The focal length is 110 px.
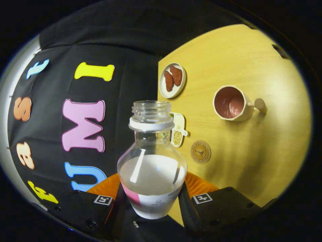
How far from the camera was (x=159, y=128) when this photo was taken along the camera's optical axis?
78 millimetres

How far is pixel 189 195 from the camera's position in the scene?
70mm

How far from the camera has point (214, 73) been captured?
1.112 ft

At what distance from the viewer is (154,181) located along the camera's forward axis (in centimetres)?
7.1

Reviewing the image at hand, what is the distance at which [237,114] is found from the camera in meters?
0.268

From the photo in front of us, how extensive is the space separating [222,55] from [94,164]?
91.3 centimetres

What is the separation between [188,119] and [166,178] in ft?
1.364

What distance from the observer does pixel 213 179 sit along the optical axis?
0.318 metres

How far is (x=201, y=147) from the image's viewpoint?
39.2 centimetres

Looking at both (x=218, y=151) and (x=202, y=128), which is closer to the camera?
(x=218, y=151)

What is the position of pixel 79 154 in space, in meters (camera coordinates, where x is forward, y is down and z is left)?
(0.512, 0.235, 0.497)

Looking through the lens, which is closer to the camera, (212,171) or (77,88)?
(212,171)

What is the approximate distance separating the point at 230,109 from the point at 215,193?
0.983 feet

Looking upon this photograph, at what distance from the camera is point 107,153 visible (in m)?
0.598

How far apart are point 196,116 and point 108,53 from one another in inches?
35.35

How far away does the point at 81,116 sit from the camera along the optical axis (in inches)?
21.58

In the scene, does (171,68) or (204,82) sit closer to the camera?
(204,82)

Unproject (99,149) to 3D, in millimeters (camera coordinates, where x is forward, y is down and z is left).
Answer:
(577, 197, 375)

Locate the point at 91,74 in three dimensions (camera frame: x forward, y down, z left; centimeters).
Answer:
(60.1, -38.7, 48.8)

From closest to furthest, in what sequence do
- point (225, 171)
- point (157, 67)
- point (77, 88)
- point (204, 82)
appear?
point (225, 171) < point (204, 82) < point (77, 88) < point (157, 67)

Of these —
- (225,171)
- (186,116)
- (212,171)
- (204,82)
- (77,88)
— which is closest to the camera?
(225,171)

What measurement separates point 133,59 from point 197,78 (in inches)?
25.91
